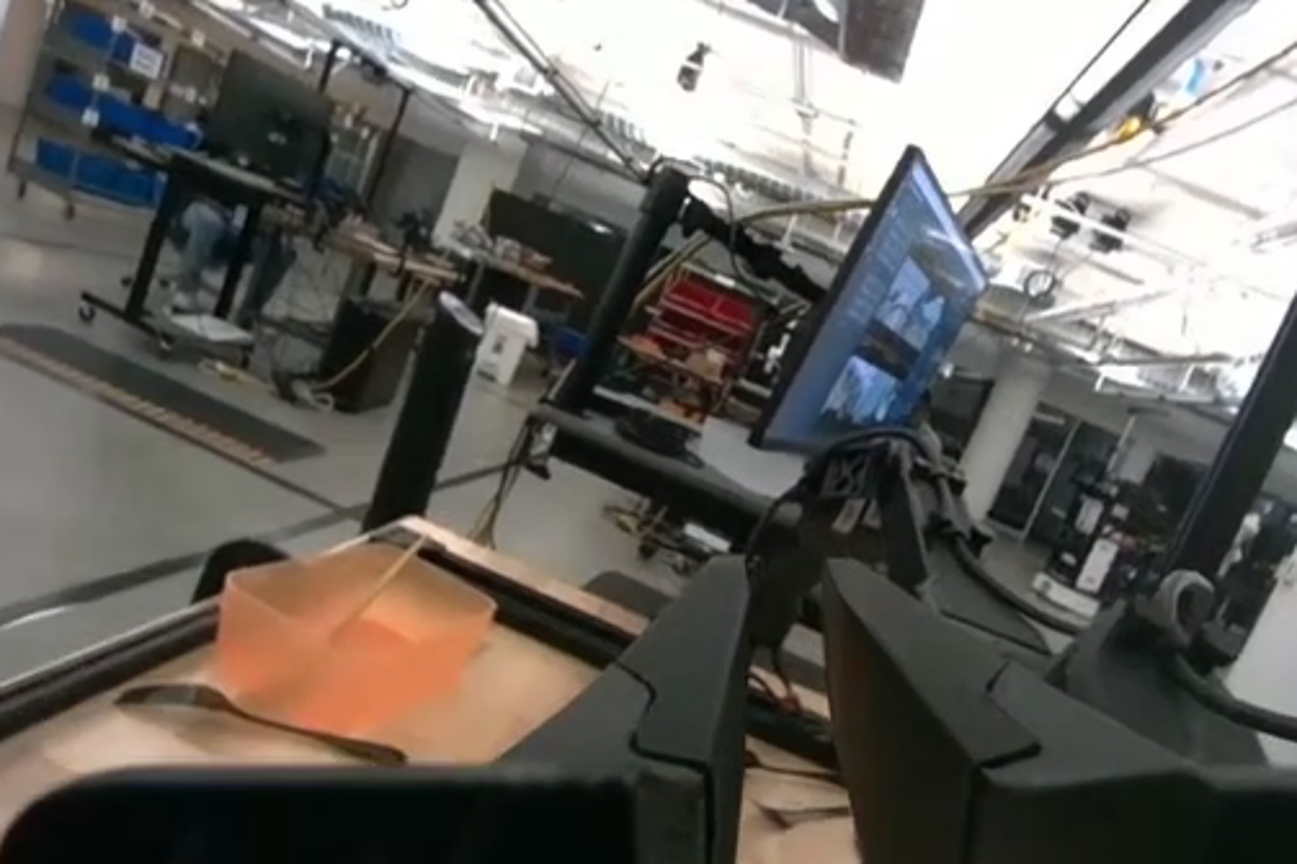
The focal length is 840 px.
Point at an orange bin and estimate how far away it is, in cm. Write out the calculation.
Location: (339, 656)
Opposite edges: (217, 639), (480, 639)
Span in the image = 480 − 217 = 263 px
Physical span ≈ 18.8 cm
Depth = focal length × physical span / span in the image = 840 × 18.8 / 263 = 60.0 cm
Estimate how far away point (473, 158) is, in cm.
571.6
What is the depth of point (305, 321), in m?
4.617
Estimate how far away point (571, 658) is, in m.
0.810
